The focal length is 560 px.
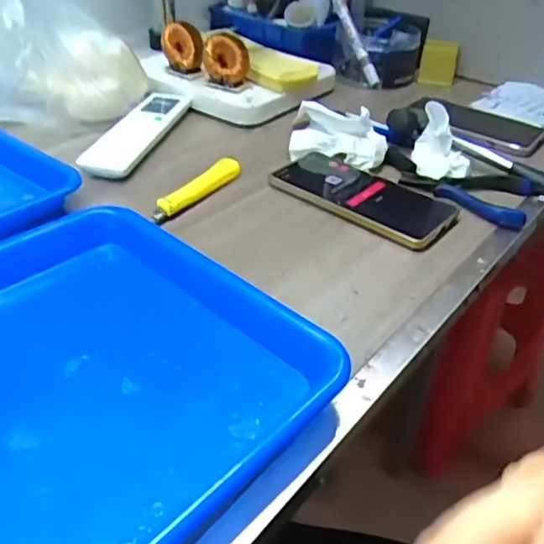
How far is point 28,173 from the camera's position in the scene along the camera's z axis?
0.501 meters

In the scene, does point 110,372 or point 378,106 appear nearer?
point 110,372

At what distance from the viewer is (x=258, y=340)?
1.158 ft

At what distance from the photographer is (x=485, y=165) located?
554mm

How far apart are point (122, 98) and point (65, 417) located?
413mm

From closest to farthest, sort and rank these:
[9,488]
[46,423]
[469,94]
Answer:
[9,488] < [46,423] < [469,94]

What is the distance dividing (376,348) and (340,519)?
2.558ft

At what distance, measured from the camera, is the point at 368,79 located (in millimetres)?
763

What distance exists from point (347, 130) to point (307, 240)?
0.167 m

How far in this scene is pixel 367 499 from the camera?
41.17 inches

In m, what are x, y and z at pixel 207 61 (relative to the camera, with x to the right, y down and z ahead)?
(-0.075, -0.244, 0.646)

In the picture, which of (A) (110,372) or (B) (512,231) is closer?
(A) (110,372)

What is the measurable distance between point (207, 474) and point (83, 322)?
143mm

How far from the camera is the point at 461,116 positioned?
2.146ft

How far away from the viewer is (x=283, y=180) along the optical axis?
0.520 metres

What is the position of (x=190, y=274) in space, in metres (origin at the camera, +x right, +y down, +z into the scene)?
(-0.057, 0.001, 0.387)

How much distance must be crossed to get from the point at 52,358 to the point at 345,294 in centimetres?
20.2

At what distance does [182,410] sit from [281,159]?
12.86 inches

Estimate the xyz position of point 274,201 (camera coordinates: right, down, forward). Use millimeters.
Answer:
(2, -64, 503)

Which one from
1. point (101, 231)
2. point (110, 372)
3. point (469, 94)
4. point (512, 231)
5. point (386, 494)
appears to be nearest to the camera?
point (110, 372)

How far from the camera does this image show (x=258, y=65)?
2.146 ft

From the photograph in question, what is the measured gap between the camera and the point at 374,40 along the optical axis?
728 millimetres
